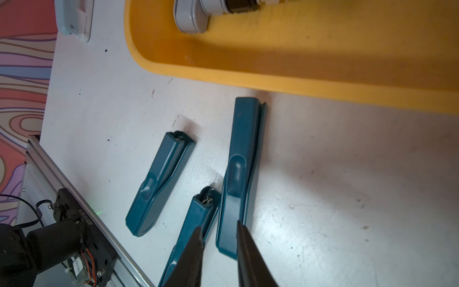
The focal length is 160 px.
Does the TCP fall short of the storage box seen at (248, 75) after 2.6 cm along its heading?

Yep.

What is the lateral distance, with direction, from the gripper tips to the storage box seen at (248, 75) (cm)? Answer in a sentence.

Compared with the fingertips, the storage box seen at (248, 75) sits off to the side by 1.4 cm right.

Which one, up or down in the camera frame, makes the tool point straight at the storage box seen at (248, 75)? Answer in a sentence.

To aim directly at the storage box seen at (248, 75), the end effector must shift, in its own camera frame, up.

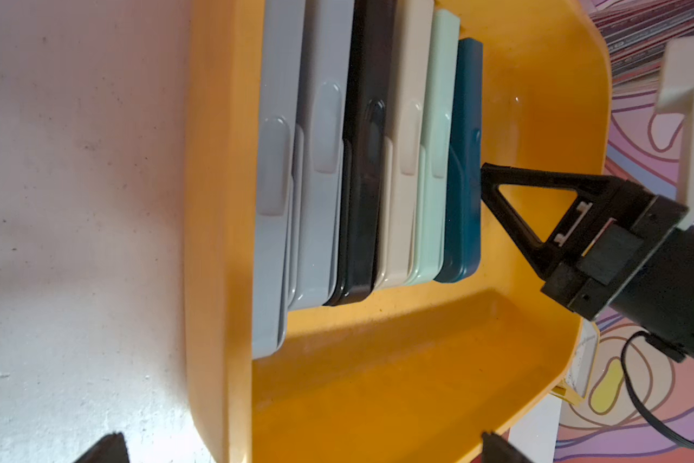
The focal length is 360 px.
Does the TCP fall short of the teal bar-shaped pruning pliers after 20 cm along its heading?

Nope.

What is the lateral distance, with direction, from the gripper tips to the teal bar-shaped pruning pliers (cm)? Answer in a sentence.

Compared with the fingertips, the teal bar-shaped pruning pliers sits off to the side by 9.9 cm right.

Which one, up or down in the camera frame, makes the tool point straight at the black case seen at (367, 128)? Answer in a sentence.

To aim directly at the black case seen at (367, 128), the end effector must shift, in its own camera frame, up.

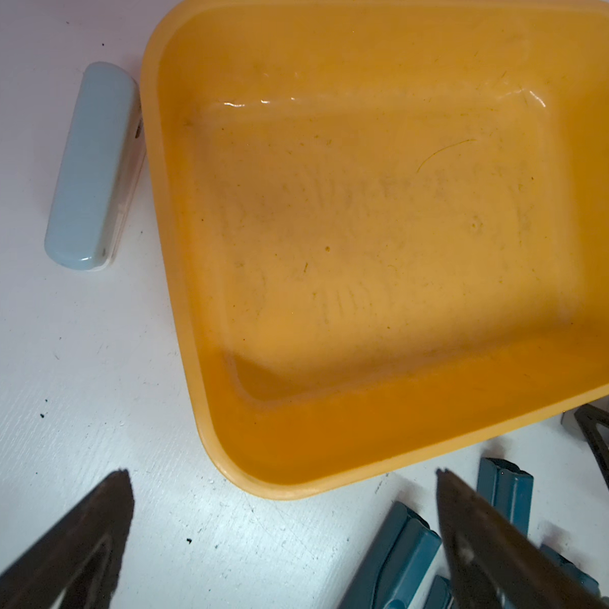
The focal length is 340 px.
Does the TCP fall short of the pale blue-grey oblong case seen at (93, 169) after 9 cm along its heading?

Yep.

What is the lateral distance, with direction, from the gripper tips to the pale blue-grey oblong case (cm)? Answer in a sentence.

Compared with the fingertips, the pale blue-grey oblong case sits off to the side by 9.8 cm left.

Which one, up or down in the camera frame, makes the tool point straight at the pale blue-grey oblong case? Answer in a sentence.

To aim directly at the pale blue-grey oblong case, the end effector must shift, in its own camera frame, up.

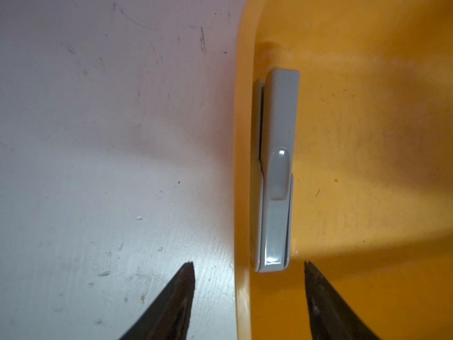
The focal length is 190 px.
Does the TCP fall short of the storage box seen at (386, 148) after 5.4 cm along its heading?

Yep.

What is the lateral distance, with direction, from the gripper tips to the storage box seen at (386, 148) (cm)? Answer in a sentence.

Compared with the fingertips, the storage box seen at (386, 148) sits off to the side by 14.3 cm right.

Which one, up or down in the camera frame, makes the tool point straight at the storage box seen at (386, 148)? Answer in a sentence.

To aim directly at the storage box seen at (386, 148), the end effector must shift, in its own camera frame, up.

